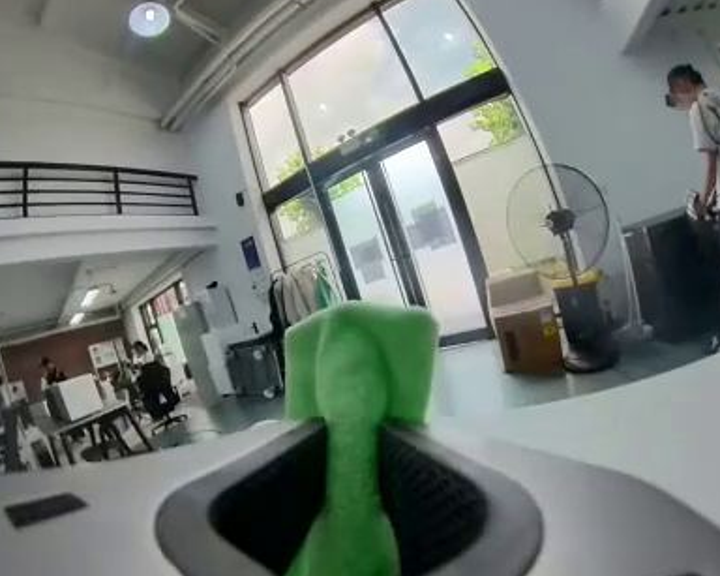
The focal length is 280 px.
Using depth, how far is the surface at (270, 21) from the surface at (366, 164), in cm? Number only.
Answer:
244
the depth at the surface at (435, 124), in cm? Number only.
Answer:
282
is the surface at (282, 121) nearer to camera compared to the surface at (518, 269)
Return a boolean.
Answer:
false
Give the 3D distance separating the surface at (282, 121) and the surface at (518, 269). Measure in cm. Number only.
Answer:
369
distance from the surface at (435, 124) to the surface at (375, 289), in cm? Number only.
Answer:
208
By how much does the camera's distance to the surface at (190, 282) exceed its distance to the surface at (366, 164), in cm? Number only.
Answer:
129
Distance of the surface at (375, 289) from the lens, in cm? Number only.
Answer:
355
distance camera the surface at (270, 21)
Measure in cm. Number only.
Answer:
279
